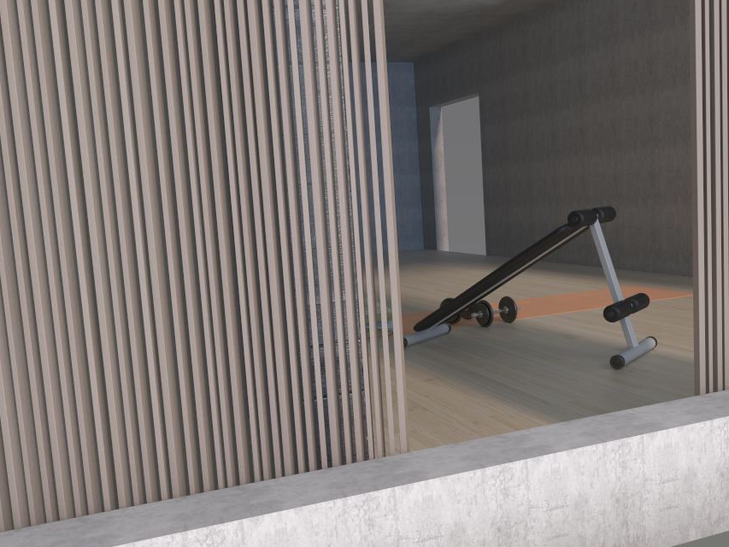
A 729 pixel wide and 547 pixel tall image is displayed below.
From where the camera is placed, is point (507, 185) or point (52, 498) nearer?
point (52, 498)

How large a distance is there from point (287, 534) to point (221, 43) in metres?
1.05

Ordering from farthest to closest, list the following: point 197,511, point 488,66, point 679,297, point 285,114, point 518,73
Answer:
point 488,66 > point 518,73 > point 679,297 > point 285,114 > point 197,511

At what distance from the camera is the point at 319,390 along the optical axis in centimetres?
177

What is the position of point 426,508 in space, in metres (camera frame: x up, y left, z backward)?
(-0.52, -0.14, -1.67)

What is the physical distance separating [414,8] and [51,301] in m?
7.04

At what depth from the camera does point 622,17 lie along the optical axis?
23.0 ft

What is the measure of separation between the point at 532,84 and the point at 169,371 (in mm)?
7533

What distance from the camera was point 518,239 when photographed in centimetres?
903

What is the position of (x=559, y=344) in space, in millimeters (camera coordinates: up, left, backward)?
(-392, -1071, -4158)

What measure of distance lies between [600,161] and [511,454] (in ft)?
20.4

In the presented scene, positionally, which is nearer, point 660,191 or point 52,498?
point 52,498

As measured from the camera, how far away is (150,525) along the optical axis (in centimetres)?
152

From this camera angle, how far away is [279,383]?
1743 mm

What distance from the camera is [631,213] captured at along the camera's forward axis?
281 inches

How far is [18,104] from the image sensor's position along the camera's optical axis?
59.3 inches

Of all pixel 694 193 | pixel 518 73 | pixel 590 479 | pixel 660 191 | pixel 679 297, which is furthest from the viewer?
pixel 518 73

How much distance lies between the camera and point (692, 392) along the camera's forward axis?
3092mm

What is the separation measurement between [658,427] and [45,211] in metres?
1.52

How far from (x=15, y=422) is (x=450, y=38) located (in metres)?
8.87

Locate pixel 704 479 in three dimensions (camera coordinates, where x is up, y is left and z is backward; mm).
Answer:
(-530, -877, -1946)

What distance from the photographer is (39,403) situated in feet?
5.14

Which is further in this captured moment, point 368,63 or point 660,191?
point 660,191
